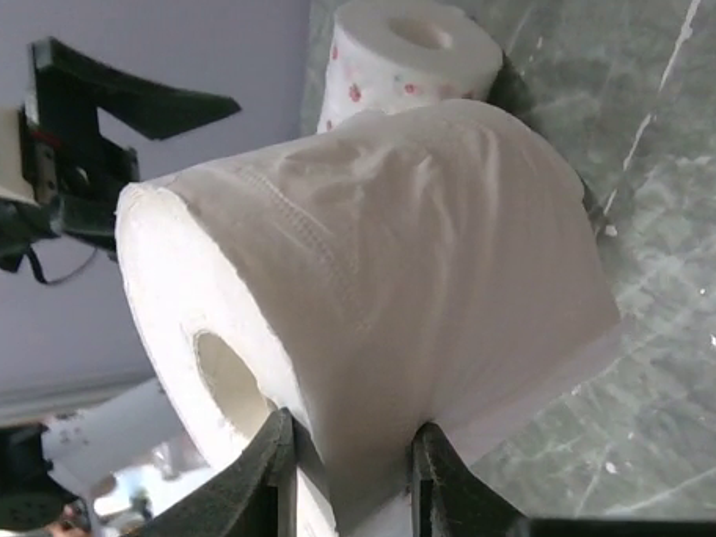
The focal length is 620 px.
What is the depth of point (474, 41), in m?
0.41
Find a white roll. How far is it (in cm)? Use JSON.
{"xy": [405, 51], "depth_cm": 36.8}
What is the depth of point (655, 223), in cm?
32.1
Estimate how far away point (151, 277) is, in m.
0.16
